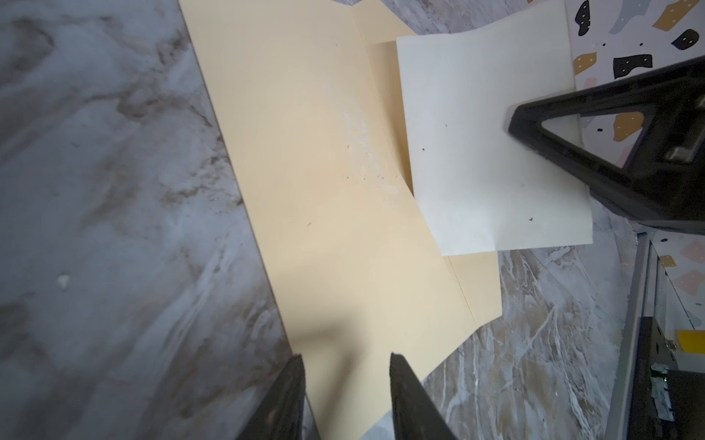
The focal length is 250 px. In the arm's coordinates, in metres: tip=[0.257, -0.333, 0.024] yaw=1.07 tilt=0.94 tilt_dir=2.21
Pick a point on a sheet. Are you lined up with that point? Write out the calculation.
Sheet: at (498, 200)
Where the gripper would land, going straight down: (331, 370)
Error right in the image ≈ 0.096 m
Error up in the image ≈ 0.083 m
Image right, in the arm's axes = (cos(yaw), sin(yaw)) = (cos(1.07), sin(1.07)) = (0.480, 0.877)
Image up, in the arm's axes = (-sin(yaw), cos(yaw)) = (-0.877, 0.480)
Move = error right · image right + error up · image up = 0.096 · (0.480, 0.877) + 0.083 · (-0.877, 0.480) = (-0.027, 0.124) m
Goal = tip + move = (0.257, -0.333) + (-0.027, 0.124) = (0.230, -0.209) m
Length of the move = √((-0.027)² + 0.124²) = 0.127 m
Lined up (within 0.02 m)? 0.127 ≥ 0.02, so no
